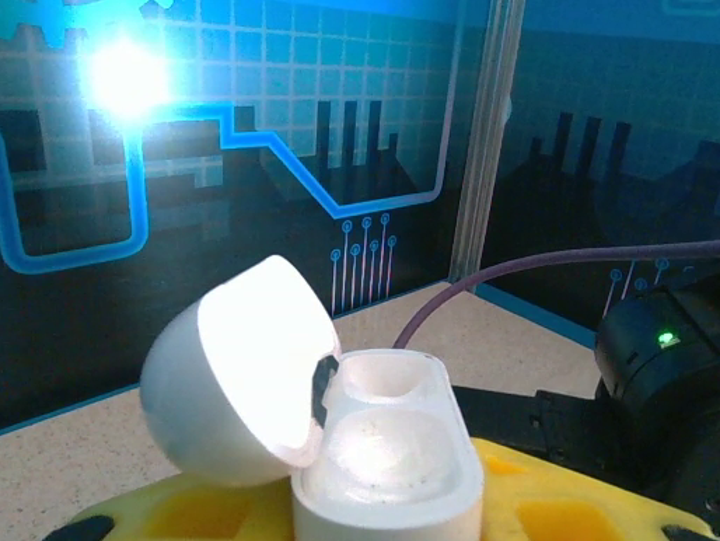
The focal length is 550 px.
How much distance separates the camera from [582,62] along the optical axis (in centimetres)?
74.6

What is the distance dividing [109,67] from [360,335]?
0.429m

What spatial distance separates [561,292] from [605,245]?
10.7cm

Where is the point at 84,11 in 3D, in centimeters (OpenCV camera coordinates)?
(-23.9, -22.5, 47.6)

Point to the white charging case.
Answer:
(381, 491)

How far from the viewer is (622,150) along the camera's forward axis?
730 mm

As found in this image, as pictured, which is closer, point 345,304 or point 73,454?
point 73,454

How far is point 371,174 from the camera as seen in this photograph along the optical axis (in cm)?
76.6

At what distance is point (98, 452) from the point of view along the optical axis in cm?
50.9

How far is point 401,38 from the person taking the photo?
718mm

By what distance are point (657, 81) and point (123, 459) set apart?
0.747m

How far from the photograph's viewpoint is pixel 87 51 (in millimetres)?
487

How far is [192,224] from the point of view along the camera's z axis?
2.008ft

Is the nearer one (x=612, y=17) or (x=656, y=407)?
(x=656, y=407)

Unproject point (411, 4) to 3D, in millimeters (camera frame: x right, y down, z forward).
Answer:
(68, -349, 709)

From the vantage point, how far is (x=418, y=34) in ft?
2.404

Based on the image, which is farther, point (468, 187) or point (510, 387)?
point (468, 187)

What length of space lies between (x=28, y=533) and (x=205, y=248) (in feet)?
1.040
